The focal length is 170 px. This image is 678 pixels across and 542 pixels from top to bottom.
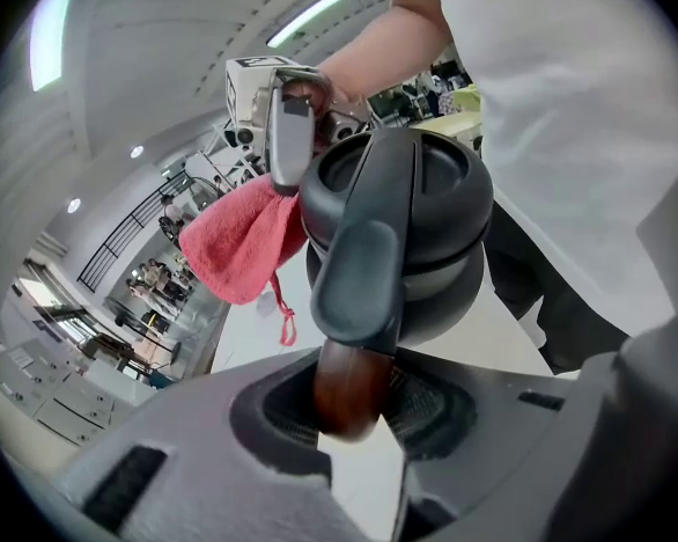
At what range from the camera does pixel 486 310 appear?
0.590ft

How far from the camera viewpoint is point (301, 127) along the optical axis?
0.319ft

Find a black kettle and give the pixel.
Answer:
(424, 217)

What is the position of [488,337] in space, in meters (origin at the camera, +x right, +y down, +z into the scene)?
(0.177, 0.082, 0.162)

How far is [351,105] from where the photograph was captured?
0.139 metres

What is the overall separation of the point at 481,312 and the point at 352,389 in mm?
210

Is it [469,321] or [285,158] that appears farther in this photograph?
[469,321]

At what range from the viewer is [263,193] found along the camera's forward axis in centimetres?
9.7

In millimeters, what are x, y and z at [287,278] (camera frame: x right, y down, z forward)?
(-151, 23, 505)

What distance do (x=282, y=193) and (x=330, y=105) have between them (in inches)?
4.83

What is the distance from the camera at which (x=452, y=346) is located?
18.2cm

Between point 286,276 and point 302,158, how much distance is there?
0.453 metres

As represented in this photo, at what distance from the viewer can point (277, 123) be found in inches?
3.65

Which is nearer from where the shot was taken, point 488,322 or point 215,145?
point 488,322

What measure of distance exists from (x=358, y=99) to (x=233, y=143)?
252.8 centimetres

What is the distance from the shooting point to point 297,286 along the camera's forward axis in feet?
1.473

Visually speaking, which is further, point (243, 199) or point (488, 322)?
point (488, 322)

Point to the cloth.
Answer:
(238, 244)

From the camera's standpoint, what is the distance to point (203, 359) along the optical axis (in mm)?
1649
